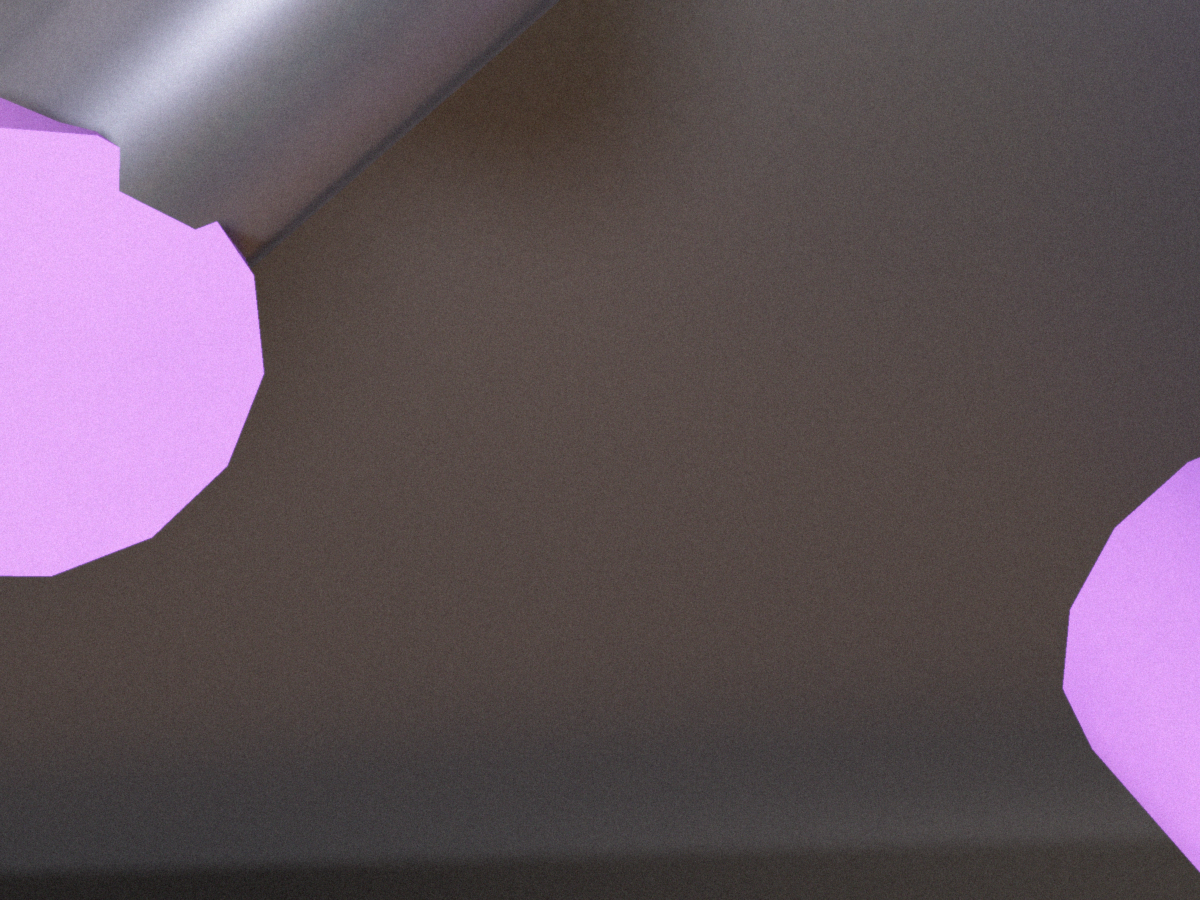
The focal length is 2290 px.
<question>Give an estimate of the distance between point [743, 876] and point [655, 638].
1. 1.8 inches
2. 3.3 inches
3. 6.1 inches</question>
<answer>2. 3.3 inches</answer>
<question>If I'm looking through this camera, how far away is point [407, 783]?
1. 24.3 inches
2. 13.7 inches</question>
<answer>1. 24.3 inches</answer>
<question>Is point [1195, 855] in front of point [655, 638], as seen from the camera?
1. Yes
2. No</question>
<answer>1. Yes</answer>
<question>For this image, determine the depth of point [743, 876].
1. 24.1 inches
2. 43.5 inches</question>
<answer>1. 24.1 inches</answer>
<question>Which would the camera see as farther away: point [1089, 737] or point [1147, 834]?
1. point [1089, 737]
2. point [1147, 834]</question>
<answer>2. point [1147, 834]</answer>
